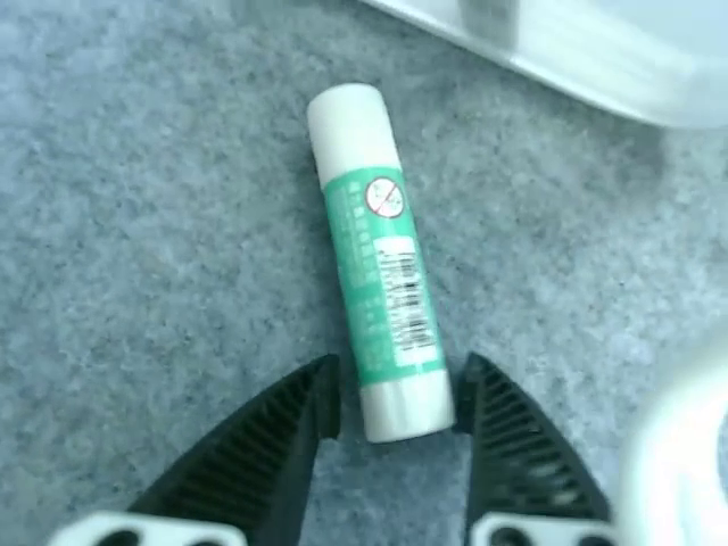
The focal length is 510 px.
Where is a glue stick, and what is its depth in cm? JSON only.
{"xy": [375, 274], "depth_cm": 11.6}
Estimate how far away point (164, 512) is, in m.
0.078
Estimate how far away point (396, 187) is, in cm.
12.1
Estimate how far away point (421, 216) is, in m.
0.133
